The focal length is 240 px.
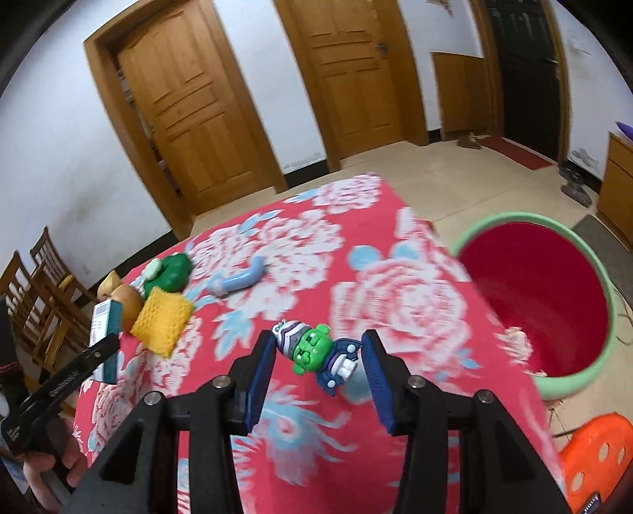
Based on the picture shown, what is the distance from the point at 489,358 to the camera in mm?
136

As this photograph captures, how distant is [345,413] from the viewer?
0.15 metres

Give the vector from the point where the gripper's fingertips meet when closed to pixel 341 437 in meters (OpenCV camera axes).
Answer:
(0.015, 0.071, 0.005)

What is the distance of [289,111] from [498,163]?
1610mm

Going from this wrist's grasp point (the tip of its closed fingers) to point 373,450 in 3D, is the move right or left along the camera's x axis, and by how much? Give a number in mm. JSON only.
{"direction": "right", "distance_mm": 34}

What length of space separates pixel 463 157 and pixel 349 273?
6.342 feet

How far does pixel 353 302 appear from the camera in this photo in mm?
211

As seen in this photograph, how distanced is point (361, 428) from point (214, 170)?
208.4 cm

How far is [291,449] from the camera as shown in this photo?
13.5 centimetres

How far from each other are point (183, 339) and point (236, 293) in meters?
0.08

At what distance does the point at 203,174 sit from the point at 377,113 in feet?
5.25

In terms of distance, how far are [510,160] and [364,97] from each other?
1.33m

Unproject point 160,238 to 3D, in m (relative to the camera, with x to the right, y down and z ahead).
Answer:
(-1.304, -0.301, 1.697)

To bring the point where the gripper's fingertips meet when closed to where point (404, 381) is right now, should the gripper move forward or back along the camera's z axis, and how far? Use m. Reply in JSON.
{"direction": "back", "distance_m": 0.055}

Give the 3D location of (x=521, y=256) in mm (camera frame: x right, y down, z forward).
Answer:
(301, -27, 265)

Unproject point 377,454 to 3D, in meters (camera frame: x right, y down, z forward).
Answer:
(0.038, 0.113, 0.119)

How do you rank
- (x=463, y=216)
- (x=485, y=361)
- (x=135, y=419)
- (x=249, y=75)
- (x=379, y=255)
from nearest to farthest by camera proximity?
(x=135, y=419)
(x=485, y=361)
(x=379, y=255)
(x=463, y=216)
(x=249, y=75)

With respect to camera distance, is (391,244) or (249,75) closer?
(391,244)

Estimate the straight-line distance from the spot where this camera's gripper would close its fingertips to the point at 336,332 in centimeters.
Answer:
6.8

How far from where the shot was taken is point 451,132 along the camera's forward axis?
1.75m

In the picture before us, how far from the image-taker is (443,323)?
0.17m

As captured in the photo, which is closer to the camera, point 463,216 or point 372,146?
point 463,216

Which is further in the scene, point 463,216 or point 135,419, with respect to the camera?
point 463,216

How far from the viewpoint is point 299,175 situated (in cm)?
174.1

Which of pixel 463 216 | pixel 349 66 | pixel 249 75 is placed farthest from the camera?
pixel 349 66

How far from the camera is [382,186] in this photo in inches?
13.43

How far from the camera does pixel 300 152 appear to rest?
5.364 ft
